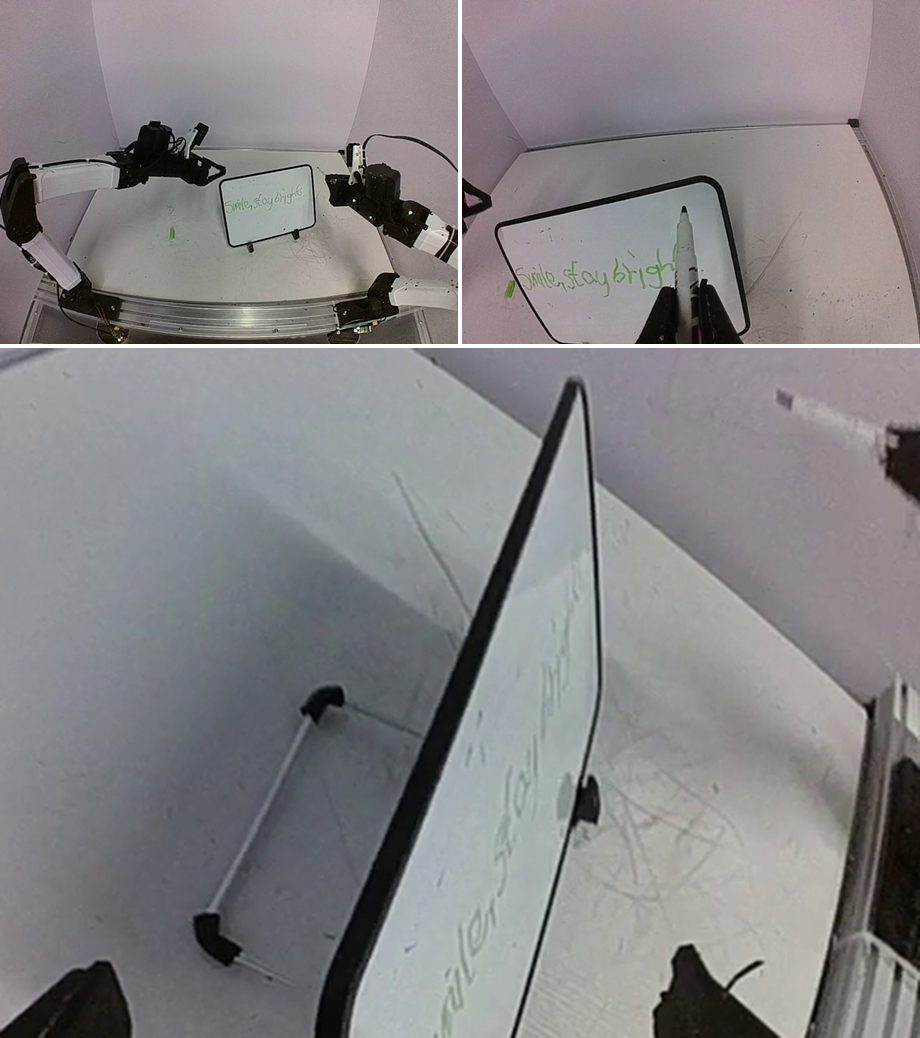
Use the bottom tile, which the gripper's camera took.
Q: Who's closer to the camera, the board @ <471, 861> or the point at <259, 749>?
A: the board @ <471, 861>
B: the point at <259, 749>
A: A
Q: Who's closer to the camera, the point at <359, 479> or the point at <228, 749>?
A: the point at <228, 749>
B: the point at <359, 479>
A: A
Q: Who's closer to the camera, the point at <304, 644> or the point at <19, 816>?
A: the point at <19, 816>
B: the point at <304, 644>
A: A
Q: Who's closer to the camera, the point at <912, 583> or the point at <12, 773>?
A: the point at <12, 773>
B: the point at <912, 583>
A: A
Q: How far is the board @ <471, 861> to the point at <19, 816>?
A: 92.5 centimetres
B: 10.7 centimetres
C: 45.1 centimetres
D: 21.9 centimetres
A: D
